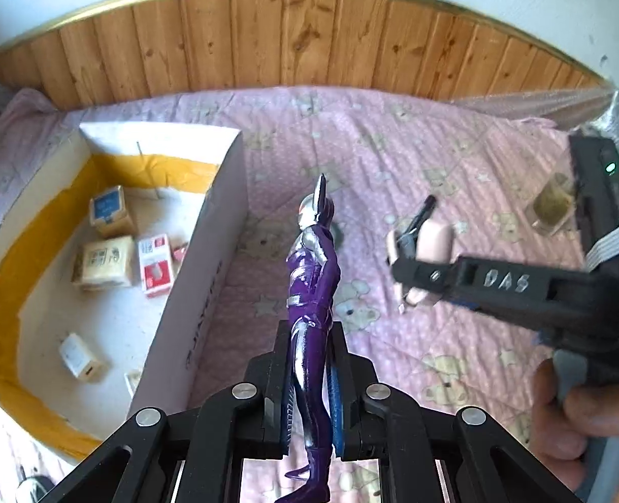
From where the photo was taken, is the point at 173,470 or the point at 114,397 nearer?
the point at 173,470

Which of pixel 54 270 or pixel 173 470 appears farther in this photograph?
pixel 54 270

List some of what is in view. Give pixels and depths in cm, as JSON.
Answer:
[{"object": "bed", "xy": [413, 157], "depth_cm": 46.3}]

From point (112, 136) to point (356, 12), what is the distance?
1.450ft

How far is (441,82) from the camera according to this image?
546 millimetres

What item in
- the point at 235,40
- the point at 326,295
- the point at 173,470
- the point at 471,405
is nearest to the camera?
the point at 173,470

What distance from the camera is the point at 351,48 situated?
491mm

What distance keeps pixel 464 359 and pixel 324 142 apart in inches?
14.12

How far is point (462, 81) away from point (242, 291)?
1.988 ft

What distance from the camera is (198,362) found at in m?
0.261

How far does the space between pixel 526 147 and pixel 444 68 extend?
0.247 m

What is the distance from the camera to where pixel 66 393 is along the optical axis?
22.9 centimetres

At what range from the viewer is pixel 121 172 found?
1.116 ft

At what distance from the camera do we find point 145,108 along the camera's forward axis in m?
0.497

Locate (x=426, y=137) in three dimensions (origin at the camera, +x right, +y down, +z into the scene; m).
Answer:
(0.206, -0.199, 0.499)

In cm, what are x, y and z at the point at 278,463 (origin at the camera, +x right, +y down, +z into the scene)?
(-2.6, 18.4, 22.7)

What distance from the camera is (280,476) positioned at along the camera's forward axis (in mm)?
220

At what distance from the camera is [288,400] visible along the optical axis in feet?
0.260
